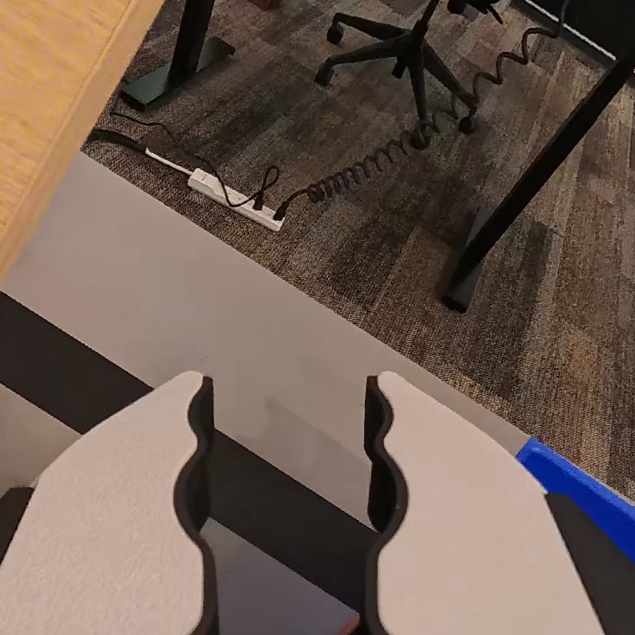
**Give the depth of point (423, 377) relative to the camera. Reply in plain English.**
Maybe 43 centimetres.

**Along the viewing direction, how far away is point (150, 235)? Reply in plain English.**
Estimated at 42 centimetres.

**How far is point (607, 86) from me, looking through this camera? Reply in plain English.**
It's about 163 centimetres away.

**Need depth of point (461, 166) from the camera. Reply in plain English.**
Point (461, 166) sits about 243 centimetres away.

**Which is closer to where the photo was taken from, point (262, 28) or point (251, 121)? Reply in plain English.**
It looks like point (251, 121) is nearer.

